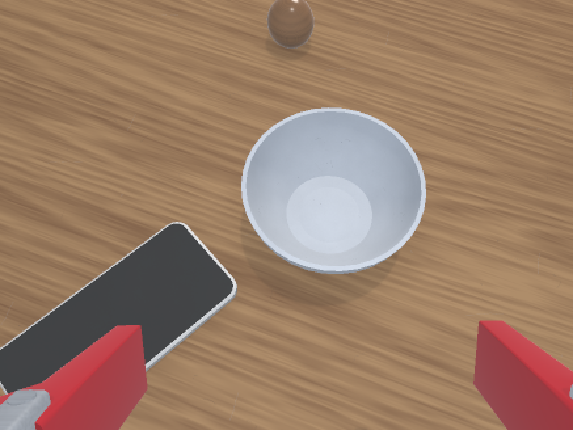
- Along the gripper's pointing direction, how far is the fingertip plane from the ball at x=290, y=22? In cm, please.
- Approx. 25.1cm
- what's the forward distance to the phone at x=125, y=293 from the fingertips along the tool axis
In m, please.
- Approx. 0.151m
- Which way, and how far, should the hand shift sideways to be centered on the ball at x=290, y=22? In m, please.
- Left by 0.015m
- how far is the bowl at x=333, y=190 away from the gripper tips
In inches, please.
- Approx. 8.1in
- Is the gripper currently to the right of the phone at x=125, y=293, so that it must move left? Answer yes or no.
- Yes
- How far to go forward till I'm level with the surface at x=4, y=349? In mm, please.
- Approx. 130mm
